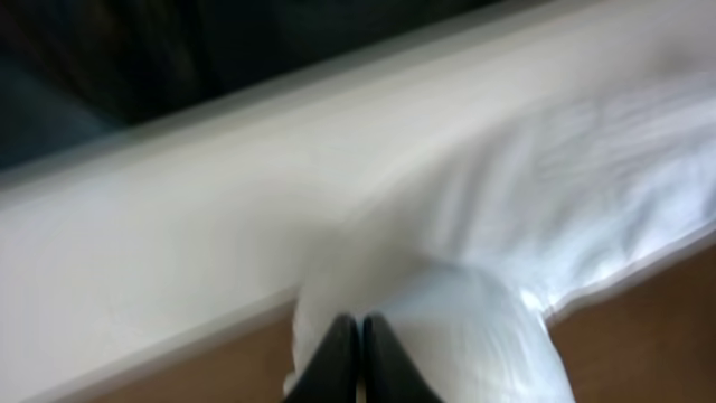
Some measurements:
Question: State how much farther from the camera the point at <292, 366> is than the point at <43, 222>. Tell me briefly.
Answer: Around 17.7 centimeters deeper.

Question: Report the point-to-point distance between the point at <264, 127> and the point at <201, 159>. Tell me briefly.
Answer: 8.6 centimeters or so.

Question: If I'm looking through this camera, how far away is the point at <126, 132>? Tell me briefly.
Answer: Approximately 41.4 centimeters.

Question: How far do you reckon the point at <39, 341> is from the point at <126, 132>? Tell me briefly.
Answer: 38.4 centimeters

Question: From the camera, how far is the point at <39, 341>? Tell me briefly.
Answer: Maybe 54.3 centimeters.

